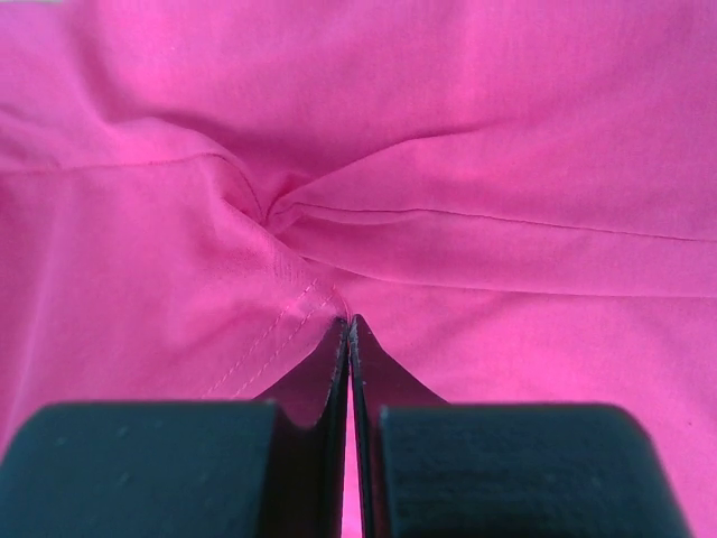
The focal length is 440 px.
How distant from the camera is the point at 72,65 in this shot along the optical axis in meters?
0.185

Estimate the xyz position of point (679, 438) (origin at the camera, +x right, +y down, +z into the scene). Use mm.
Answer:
(153, 81, 202)

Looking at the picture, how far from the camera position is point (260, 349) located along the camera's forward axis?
0.219 m

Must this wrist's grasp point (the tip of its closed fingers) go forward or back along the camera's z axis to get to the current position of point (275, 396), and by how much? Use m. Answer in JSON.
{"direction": "back", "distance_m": 0.069}

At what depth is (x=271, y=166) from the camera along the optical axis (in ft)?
0.637

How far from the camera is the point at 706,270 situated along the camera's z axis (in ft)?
0.563

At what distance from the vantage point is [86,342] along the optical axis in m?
0.250

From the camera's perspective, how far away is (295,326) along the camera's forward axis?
0.681ft

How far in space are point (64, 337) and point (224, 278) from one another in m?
0.124

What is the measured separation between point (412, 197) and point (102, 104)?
0.143 meters

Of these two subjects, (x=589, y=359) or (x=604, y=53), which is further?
(x=589, y=359)

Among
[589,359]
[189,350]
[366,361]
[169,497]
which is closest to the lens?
[169,497]

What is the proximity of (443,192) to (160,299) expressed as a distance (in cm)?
15.1

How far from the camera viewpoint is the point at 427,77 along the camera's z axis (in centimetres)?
16.6

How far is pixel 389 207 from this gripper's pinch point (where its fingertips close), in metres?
0.061

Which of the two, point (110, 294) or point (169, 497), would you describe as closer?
point (169, 497)

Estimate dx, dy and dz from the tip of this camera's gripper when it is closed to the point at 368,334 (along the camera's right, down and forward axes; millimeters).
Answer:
(5, -1, -27)

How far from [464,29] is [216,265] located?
144 mm

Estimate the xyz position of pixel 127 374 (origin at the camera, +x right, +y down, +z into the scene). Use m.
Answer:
(-0.132, 0.063, 0.250)

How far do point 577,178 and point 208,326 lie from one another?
0.597 ft

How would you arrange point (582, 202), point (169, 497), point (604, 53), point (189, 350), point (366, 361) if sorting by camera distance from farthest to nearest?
1. point (189, 350)
2. point (582, 202)
3. point (604, 53)
4. point (366, 361)
5. point (169, 497)

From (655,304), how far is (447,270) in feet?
0.299

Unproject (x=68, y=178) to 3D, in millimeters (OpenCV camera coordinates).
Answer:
(-142, -44, 213)

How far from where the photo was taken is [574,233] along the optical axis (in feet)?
0.582

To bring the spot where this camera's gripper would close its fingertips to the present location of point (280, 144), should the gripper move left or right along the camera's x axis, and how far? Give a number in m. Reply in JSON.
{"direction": "left", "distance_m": 0.030}

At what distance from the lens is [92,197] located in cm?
21.3

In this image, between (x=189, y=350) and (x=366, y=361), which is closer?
(x=366, y=361)
